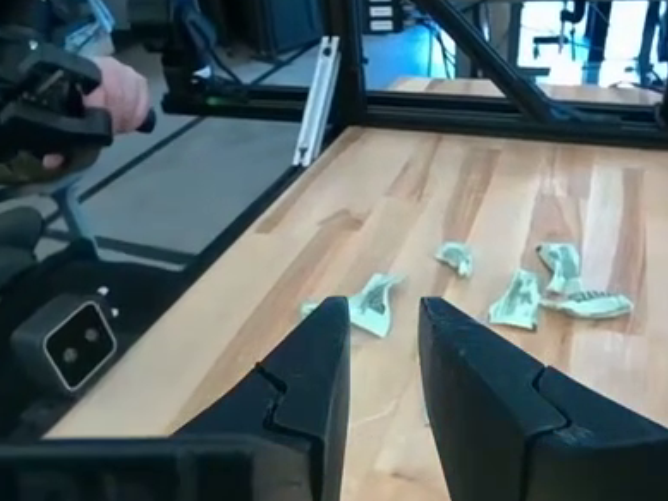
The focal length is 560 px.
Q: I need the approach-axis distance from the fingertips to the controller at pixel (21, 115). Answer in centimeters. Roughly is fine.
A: 27 centimeters
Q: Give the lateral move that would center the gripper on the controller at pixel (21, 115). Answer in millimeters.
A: 220 millimeters left
